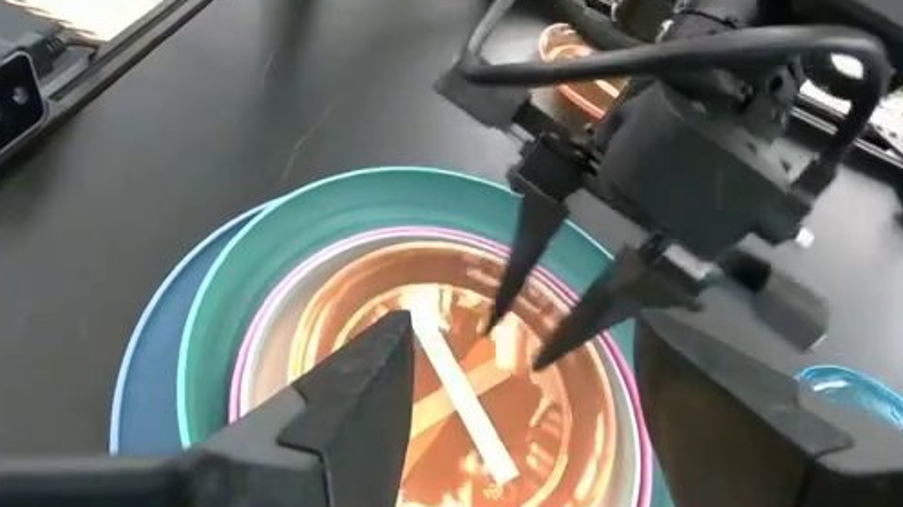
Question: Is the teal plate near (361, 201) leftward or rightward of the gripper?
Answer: Left

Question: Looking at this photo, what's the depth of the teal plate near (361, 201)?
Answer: ~32 centimeters

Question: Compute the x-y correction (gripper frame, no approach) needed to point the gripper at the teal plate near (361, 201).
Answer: Left: 7 centimeters, down: 3 centimeters

